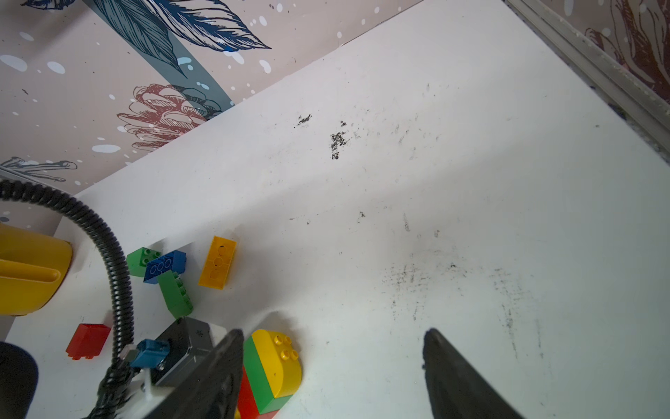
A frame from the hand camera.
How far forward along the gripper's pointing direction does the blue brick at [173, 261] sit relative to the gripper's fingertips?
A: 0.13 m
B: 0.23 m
B

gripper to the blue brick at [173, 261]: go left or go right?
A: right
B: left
B

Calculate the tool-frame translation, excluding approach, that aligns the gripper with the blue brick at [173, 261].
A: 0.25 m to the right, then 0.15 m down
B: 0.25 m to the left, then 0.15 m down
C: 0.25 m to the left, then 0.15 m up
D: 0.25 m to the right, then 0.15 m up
B

